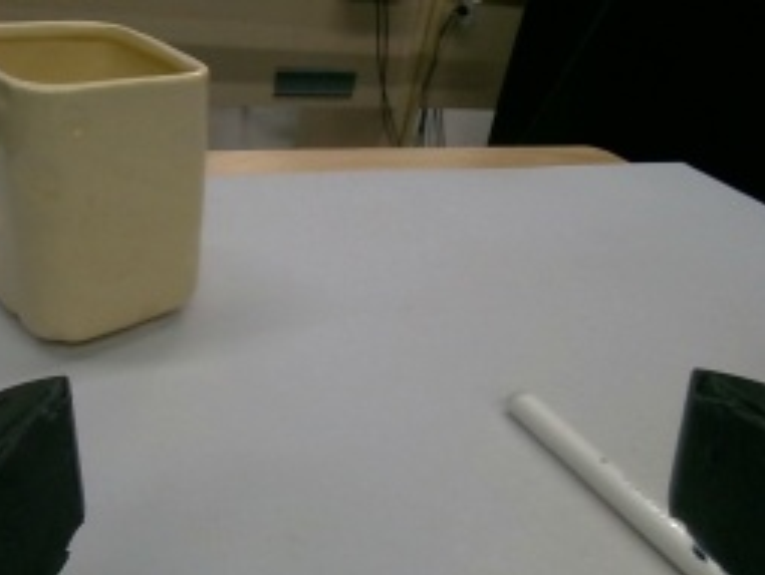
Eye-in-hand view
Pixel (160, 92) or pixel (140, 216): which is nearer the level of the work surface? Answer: Pixel (140, 216).
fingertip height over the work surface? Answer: 108mm.
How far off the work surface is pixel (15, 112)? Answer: 102mm.
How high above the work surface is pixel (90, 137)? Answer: 95mm.
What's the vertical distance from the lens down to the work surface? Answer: 180mm.
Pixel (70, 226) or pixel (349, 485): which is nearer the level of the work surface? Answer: Pixel (349, 485).
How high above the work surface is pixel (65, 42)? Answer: 106mm.
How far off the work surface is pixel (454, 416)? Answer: 0mm.
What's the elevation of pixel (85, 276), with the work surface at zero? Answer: 39mm.
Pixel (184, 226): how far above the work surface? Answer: 50mm.
